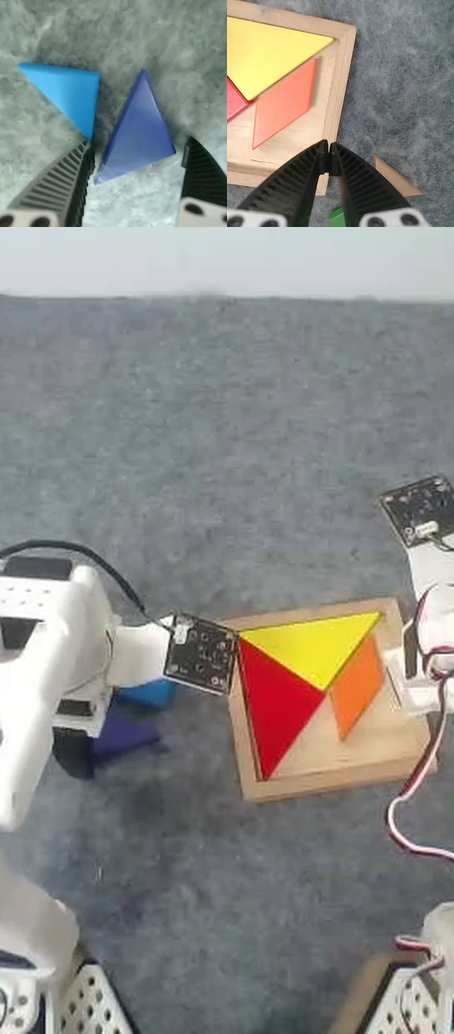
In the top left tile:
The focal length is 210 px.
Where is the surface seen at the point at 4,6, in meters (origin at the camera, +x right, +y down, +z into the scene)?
(-0.048, -0.047, 0.096)

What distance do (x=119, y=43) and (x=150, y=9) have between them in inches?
0.80

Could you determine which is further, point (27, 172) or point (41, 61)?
point (27, 172)

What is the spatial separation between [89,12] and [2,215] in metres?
0.09

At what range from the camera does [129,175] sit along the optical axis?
0.14m

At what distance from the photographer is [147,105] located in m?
0.11

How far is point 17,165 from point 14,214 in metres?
0.07

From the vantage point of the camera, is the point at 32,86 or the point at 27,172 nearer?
the point at 32,86

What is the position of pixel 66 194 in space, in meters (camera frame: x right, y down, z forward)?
(-0.019, 0.033, 0.086)

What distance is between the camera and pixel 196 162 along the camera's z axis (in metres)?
0.10

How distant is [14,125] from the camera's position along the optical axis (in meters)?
0.12

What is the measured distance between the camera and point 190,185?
3.41 inches

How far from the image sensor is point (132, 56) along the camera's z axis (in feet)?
0.35

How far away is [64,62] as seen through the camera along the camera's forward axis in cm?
10.7

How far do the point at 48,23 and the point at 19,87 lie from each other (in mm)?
36

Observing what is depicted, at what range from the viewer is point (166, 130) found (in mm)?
117

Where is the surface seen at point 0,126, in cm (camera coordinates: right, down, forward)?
(-6.3, 0.8, 12.2)

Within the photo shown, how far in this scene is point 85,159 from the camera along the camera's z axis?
0.357 feet

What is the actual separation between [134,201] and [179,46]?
0.338ft

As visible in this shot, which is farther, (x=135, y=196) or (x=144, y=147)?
(x=135, y=196)

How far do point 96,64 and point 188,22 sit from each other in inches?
1.86
